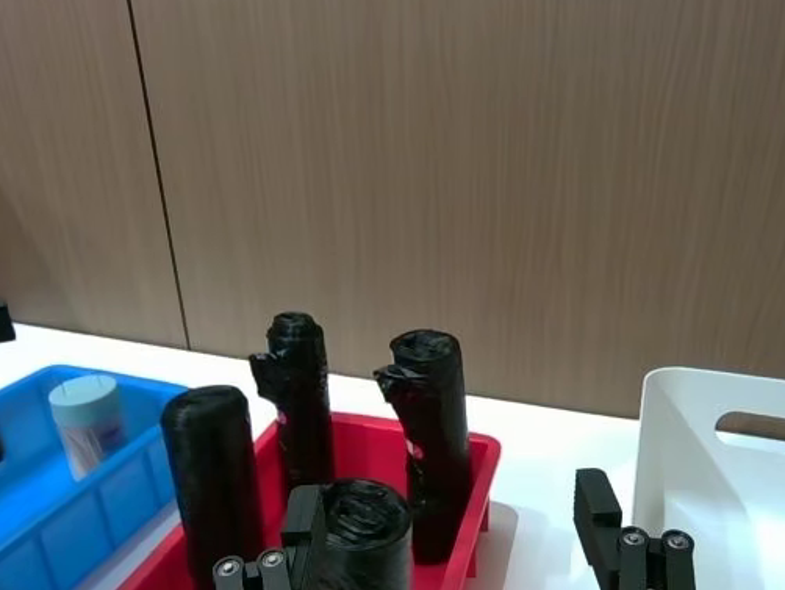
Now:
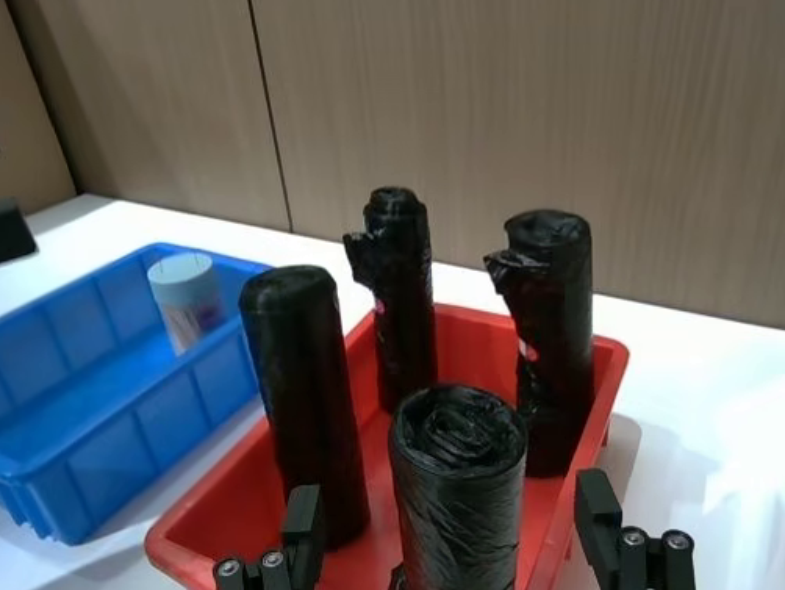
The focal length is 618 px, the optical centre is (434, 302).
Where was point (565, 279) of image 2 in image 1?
[441, 387]
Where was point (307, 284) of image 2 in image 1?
[222, 402]
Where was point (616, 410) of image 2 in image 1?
[494, 498]
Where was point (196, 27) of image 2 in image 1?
[99, 162]
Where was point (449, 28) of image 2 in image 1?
[337, 172]
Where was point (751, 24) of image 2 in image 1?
[578, 177]
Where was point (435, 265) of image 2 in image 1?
[330, 378]
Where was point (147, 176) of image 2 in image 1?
[37, 297]
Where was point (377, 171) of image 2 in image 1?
[273, 292]
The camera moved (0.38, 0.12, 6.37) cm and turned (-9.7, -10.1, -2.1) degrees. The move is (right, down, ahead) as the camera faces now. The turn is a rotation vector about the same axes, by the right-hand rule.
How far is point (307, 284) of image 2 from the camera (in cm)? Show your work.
In image 1: (222, 402)
Lens distortion: small
With the camera's turn undone = (222, 402) rotated by (9.7, 10.1, 2.1) degrees = (338, 289)
Parallax in x = 338 − 307 = 31 px
Pixels from centre = 338 − 434 = -96 px
Depth = (focal length × move right − pixels from centre × move ahead) / parallax = (618 × 0.38 − (-96) × 6.37) / 31 = (234.84 − (-611.52)) / 31 = 846.36 / 31 = 27.3 cm
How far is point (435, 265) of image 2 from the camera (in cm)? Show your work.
In image 1: (330, 378)
Lens distortion: small
With the camera's turn undone = (330, 378) rotated by (9.7, 10.1, 2.1) degrees = (440, 271)
Parallax in y = 271 − 265 = 6 px, too small to triangulate
Estimated depth ≈ 64.4 cm
